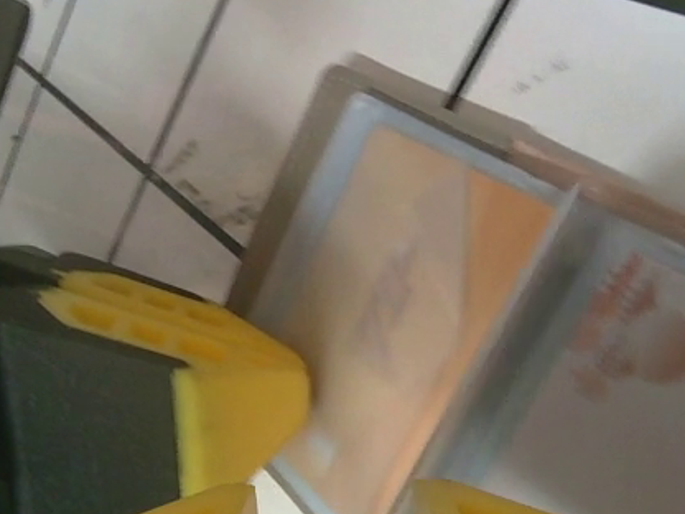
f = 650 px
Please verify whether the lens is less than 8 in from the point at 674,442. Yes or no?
Yes.
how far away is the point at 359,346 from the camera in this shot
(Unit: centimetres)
It's about 15.5 cm away.
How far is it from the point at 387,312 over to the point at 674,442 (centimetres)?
~6.4 cm
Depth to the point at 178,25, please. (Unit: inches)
The point at 178,25 sits about 9.0 in away.
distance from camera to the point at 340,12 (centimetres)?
18.3 cm from the camera.
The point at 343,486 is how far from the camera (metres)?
The point at 343,486 sits about 0.152 m away.
